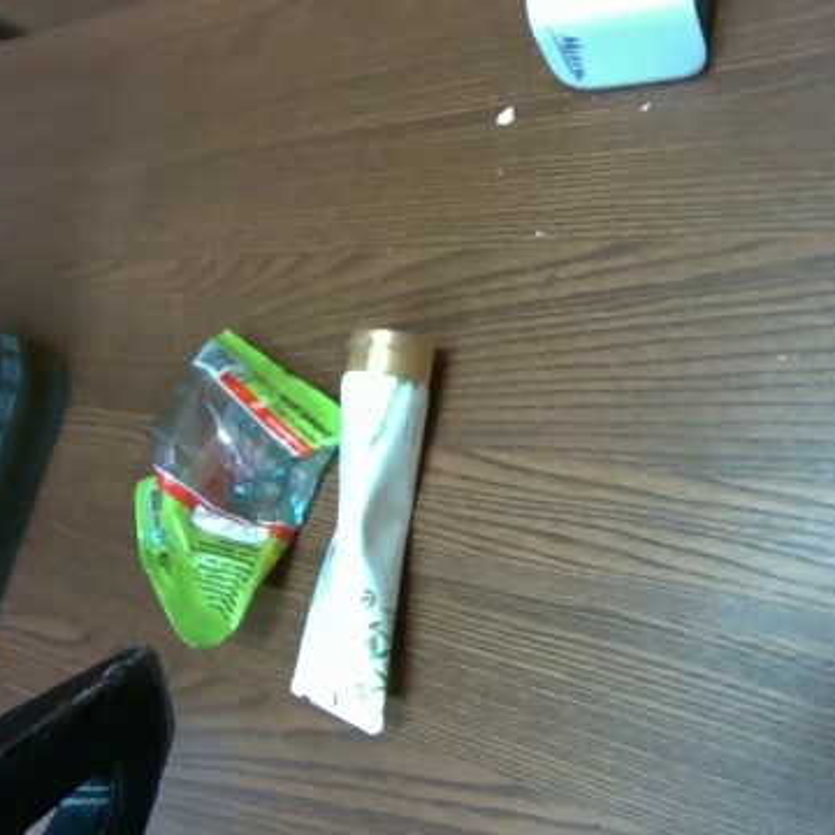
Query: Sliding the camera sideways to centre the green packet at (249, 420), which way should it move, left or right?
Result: left
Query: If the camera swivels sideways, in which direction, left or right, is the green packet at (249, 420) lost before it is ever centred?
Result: right
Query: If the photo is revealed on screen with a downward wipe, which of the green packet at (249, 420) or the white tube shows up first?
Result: the green packet
